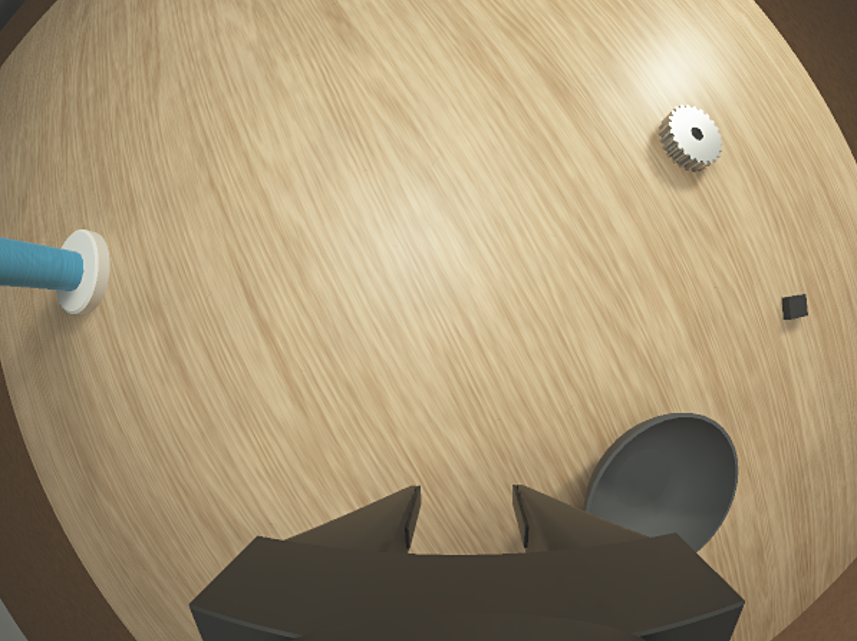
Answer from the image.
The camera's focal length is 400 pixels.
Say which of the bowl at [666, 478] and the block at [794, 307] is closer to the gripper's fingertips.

It's the bowl that's closer.

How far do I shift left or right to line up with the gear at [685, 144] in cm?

18.9 centimetres right to line up with the gear at [685, 144].

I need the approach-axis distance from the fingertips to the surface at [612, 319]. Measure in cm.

Roughly 15.6 centimetres ahead of the tips.

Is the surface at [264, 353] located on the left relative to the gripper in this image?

yes

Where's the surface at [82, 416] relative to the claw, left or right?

For the surface at [82, 416], it's left.

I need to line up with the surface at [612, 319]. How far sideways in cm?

Close to 11.5 centimetres right.

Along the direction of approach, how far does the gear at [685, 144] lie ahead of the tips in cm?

Looks like 13.6 centimetres.

